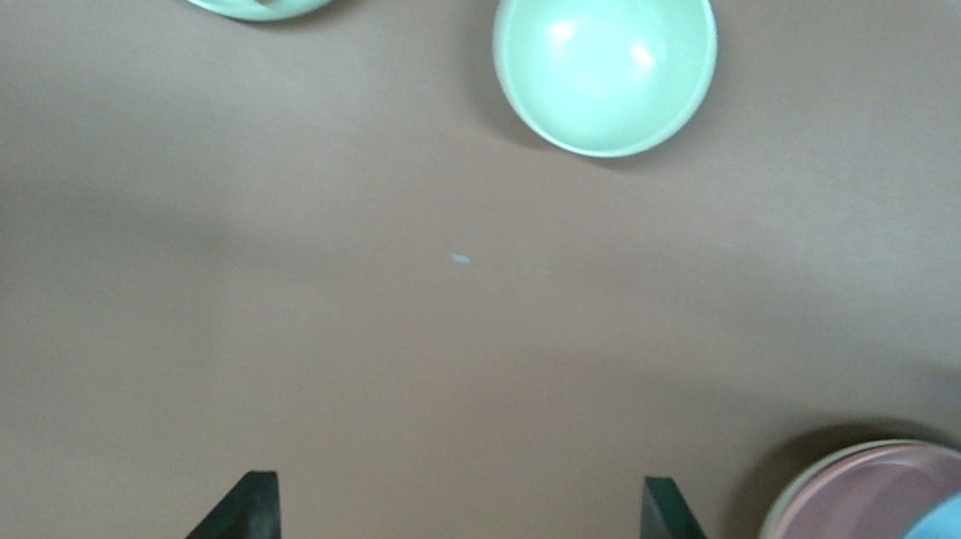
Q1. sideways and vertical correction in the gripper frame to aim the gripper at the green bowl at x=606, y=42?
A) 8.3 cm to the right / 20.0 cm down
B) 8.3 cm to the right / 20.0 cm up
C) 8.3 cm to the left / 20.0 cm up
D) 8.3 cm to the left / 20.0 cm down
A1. B

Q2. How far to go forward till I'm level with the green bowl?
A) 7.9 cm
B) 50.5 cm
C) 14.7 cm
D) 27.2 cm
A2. D

